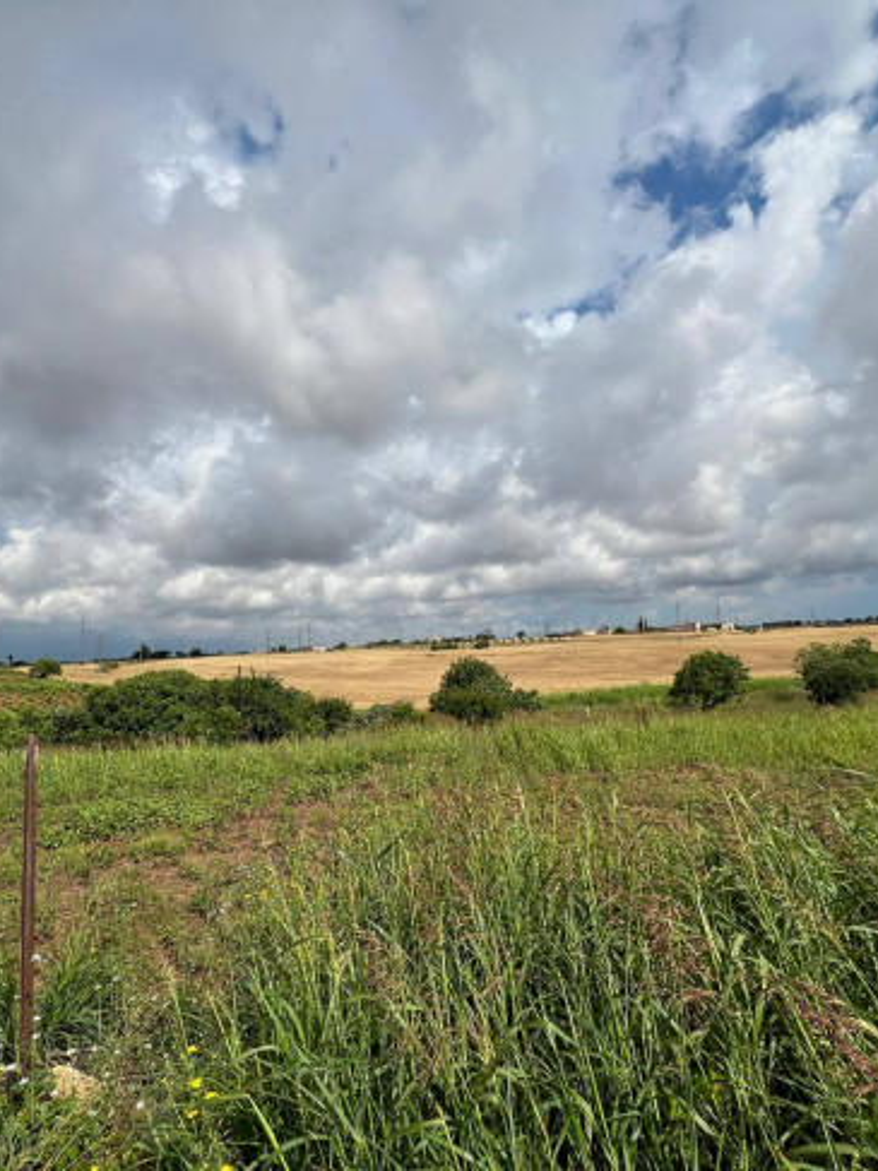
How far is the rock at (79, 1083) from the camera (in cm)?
324.4
